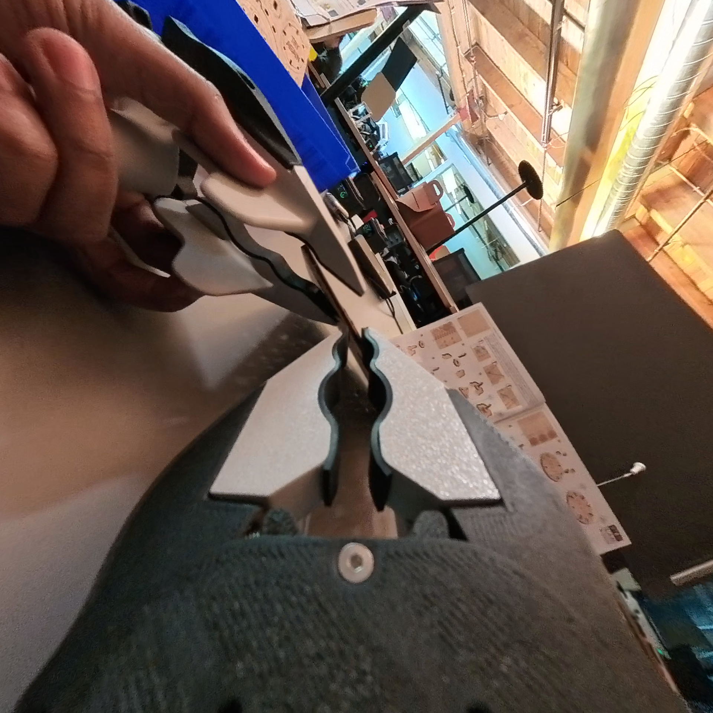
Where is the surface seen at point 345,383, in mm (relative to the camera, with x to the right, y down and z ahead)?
(-11, 27, 301)

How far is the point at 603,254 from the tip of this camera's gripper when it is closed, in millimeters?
556

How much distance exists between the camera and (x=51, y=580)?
0.09 metres

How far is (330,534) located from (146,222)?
0.650ft

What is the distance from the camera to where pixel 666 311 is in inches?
17.69

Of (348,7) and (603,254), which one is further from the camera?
(348,7)

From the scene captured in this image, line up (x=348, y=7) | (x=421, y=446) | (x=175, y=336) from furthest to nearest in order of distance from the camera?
(x=348, y=7)
(x=175, y=336)
(x=421, y=446)

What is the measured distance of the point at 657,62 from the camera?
217.5 cm

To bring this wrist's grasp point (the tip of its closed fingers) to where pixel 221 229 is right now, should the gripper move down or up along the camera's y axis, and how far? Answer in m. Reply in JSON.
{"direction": "up", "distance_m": 0.049}

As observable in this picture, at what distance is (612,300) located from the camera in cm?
46.6

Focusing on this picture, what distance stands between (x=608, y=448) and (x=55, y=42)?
1.872 feet

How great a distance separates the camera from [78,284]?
136 mm

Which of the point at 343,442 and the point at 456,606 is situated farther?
the point at 343,442

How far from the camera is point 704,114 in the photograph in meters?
2.39

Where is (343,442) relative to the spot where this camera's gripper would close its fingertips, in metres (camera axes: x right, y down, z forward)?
(-0.011, 0.086, 0.096)

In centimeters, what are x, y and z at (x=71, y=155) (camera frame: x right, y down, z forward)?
(-8.7, -6.1, 9.1)

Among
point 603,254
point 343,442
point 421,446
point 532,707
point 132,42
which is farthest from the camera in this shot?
point 603,254

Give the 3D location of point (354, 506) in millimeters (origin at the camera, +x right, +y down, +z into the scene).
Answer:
(-2, 110, 221)

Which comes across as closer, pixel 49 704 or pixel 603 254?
pixel 49 704

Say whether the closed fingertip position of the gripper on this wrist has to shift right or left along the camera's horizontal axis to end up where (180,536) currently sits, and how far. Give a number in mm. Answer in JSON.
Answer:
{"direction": "left", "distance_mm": 34}

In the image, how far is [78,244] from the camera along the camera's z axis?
12.7 centimetres

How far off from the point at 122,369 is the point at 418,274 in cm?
200.6

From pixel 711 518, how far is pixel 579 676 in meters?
0.54

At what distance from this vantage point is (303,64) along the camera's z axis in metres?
0.45

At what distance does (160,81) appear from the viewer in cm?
10.4

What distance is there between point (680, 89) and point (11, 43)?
3.44 m

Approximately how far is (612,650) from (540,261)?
0.57 m
